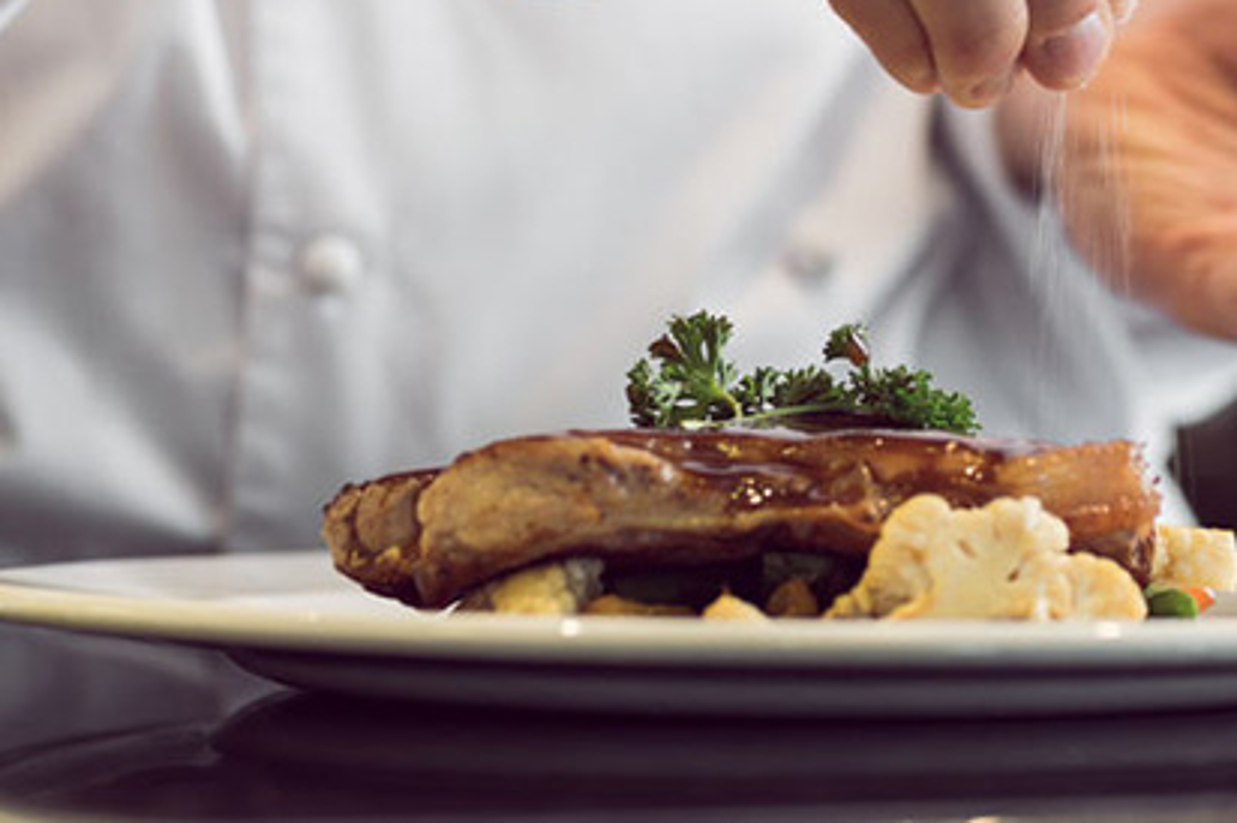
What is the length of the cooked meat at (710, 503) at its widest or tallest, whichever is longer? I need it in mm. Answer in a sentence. Physically, the cooked meat at (710, 503) is about 138 millimetres in length.
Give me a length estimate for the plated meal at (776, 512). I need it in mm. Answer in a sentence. Based on the photo, the length of the plated meal at (776, 512) is estimated at 152 millimetres.
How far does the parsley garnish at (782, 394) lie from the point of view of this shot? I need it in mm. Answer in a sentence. The estimated depth of the parsley garnish at (782, 394) from the camera is 710 millimetres.
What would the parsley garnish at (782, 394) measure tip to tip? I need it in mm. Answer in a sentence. The span of the parsley garnish at (782, 394) along its longest direction is 64 millimetres.
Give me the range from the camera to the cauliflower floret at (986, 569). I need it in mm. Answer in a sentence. The cauliflower floret at (986, 569) lies at roughly 631 millimetres from the camera.
